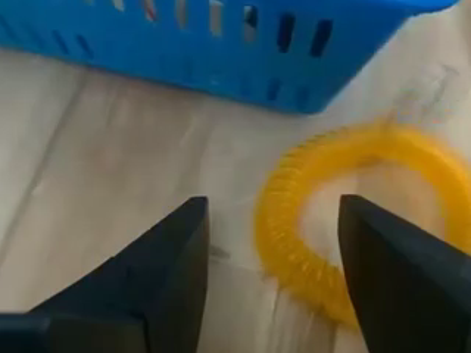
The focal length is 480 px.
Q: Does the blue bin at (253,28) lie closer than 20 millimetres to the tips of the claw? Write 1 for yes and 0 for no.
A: 0
